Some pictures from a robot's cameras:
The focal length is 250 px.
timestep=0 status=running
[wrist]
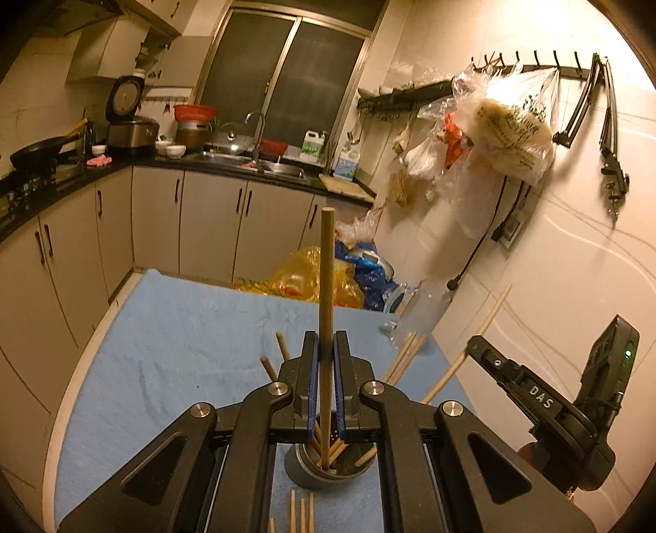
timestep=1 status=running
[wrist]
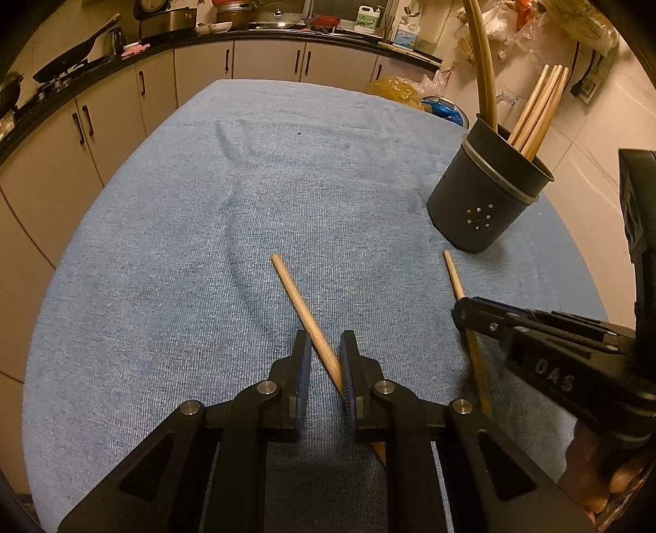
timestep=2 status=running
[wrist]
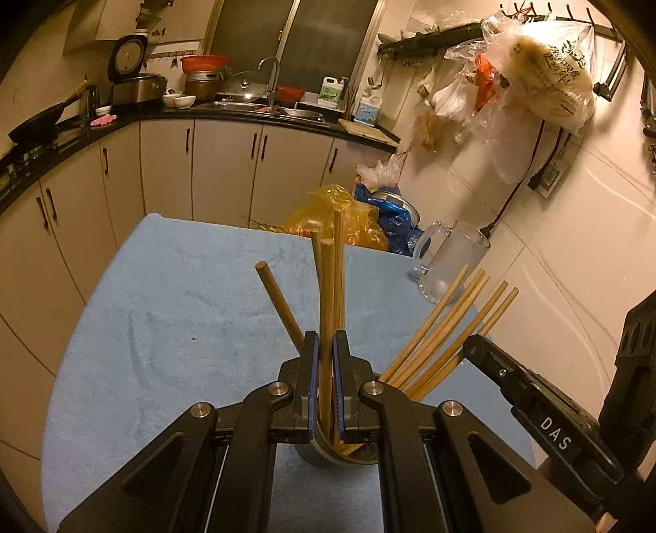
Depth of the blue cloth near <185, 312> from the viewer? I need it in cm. 29.2
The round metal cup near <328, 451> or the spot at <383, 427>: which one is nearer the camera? spot at <383, 427>
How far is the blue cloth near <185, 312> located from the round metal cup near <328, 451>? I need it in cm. 24.6
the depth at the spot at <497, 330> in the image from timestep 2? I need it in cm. 53.0
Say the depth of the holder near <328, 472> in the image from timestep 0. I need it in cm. 18.5
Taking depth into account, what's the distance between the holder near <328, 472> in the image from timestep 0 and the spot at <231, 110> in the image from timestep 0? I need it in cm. 200.4
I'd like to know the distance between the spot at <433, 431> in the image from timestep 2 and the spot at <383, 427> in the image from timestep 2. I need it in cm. 1.8
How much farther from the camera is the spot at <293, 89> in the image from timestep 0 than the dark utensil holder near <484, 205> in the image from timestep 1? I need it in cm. 132.3
